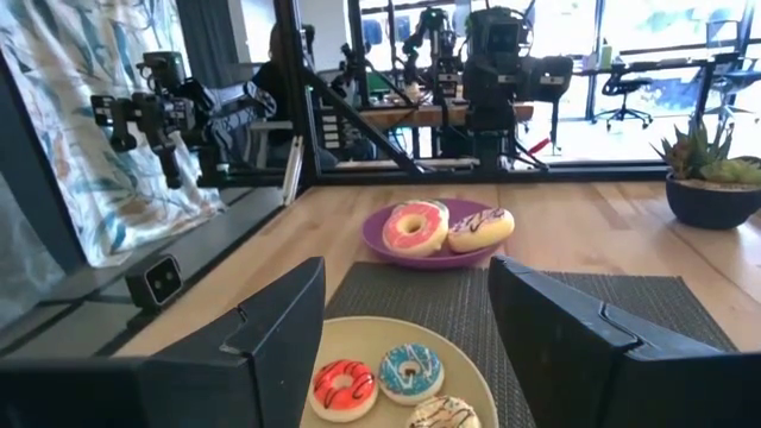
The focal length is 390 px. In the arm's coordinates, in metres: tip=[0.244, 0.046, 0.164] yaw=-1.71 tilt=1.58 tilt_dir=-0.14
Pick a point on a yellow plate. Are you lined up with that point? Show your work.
Yellow plate: at (358, 337)
Spot straight below the gripper: below the image
Gap right in the image ≈ -0.046 m
Gap up in the image ≈ 0.181 m
Image right, in the arm's axes = (cos(yaw), sin(yaw)) = (cos(-1.71), sin(-1.71)) = (-0.139, -0.990)
Image up, in the arm's axes = (-sin(yaw), cos(yaw)) = (0.990, -0.139)
Move = gap right × image right + gap up × image up = -0.046 × (-0.139, -0.990) + 0.181 × (0.990, -0.139) = (0.186, 0.020) m
Target = tip + move = (0.244, 0.046) + (0.186, 0.020) = (0.430, 0.066) m
Length of the move = √(0.186² + 0.020²) = 0.187 m
Lined up (within 0.02 m)? 0.187 ≥ 0.02, so no
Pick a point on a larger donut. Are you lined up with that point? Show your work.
Larger donut: at (416, 227)
Spot straight below the gripper: below the image
Gap right in the image ≈ 0.024 m
Gap up in the image ≈ 0.365 m
Image right, in the arm's axes = (cos(yaw), sin(yaw)) = (cos(-1.71), sin(-1.71)) = (-0.139, -0.990)
Image up, in the arm's axes = (-sin(yaw), cos(yaw)) = (0.990, -0.139)
Move = gap right × image right + gap up × image up = 0.024 × (-0.139, -0.990) + 0.365 × (0.990, -0.139) = (0.358, -0.074) m
Target = tip + move = (0.244, 0.046) + (0.358, -0.074) = (0.602, -0.028) m
Length of the move = √(0.358² + (-0.074)²) = 0.366 m
Lined up (within 0.02 m)? 0.366 ≥ 0.02, so no
